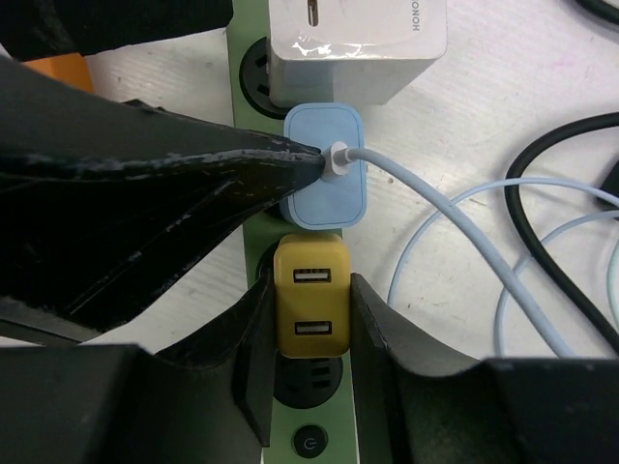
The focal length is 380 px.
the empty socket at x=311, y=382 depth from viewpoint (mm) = 156
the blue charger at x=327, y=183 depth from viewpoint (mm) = 129
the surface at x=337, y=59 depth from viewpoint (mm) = 111
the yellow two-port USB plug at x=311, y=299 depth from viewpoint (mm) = 125
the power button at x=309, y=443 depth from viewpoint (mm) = 174
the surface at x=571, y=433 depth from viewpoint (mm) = 31
